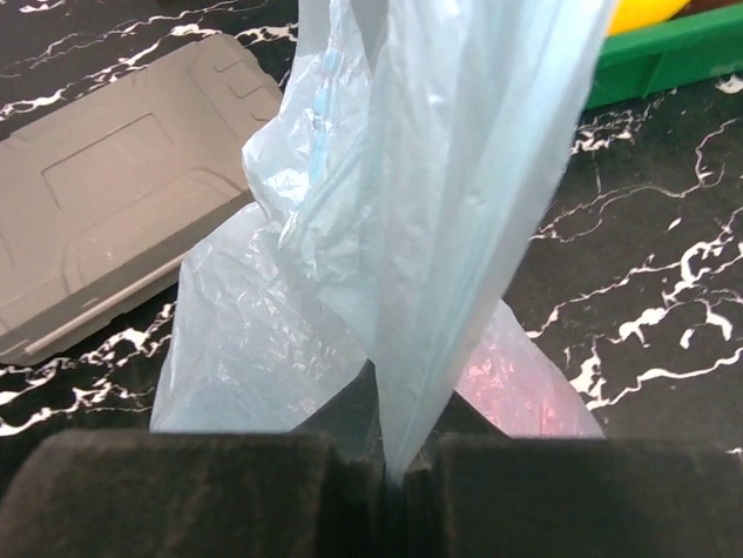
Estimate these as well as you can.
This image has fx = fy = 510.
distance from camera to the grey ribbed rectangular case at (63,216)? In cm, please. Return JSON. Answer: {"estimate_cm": 25.4}
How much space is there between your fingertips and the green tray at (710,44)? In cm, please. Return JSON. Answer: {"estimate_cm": 27.6}
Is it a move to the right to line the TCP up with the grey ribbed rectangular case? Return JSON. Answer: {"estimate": false}
